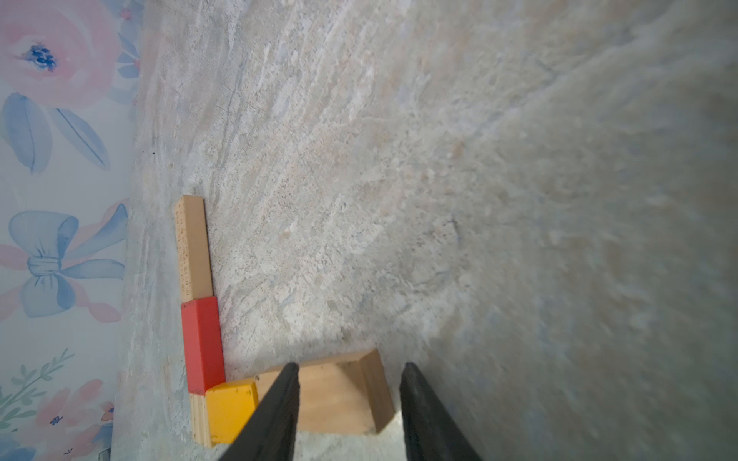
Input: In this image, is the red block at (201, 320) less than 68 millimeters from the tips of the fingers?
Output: No
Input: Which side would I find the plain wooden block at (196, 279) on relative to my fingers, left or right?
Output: left
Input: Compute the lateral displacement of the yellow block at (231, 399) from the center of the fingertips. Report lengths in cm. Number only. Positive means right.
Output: -7.0
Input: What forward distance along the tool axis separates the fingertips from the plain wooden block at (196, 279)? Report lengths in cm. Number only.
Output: 9.0
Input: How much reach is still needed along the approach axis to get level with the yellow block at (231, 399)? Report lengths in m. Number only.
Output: 0.029
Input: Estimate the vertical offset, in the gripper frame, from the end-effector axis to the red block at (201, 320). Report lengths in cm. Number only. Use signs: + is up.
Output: -4.5
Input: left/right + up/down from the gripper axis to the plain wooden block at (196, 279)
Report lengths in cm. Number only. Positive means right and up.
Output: -11.5, -2.6
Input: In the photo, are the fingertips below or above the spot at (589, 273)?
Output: Below
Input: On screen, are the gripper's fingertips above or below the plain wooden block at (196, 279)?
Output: Below
